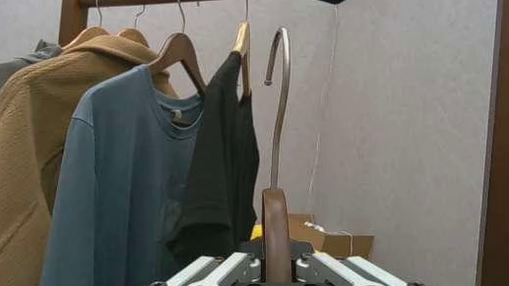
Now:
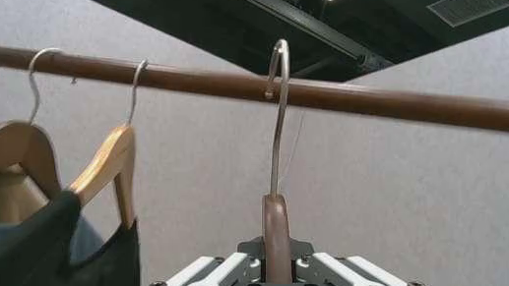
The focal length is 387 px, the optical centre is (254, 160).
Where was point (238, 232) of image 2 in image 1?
[293, 140]
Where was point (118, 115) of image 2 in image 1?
hidden
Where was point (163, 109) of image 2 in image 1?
[211, 39]
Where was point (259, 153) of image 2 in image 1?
[301, 67]
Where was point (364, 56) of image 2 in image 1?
out of view
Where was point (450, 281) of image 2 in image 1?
[484, 135]
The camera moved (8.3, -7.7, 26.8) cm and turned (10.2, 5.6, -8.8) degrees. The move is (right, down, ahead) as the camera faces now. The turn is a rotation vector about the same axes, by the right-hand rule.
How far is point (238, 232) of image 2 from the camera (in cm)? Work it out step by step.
In image 1: (293, 140)
Lens distortion: small
With the camera's turn undone = (293, 140) rotated by (-10.2, -5.6, 8.8) degrees = (253, 212)
Shift in y = 212 − 232 = -20 px
Pixels from centre = 212 − 160 = 52 px
Depth = (focal length × move down − pixels from centre × move ahead) / shift = (387 × (-7.7) − 52 × 26.8) / (-20) = (-2979.9 − 1393.6) / (-20) = -4373.5 / (-20) = 218.7 cm
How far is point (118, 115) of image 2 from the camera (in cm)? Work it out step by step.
In image 1: hidden, so can't triangulate
Estimated depth ≈ 188.0 cm
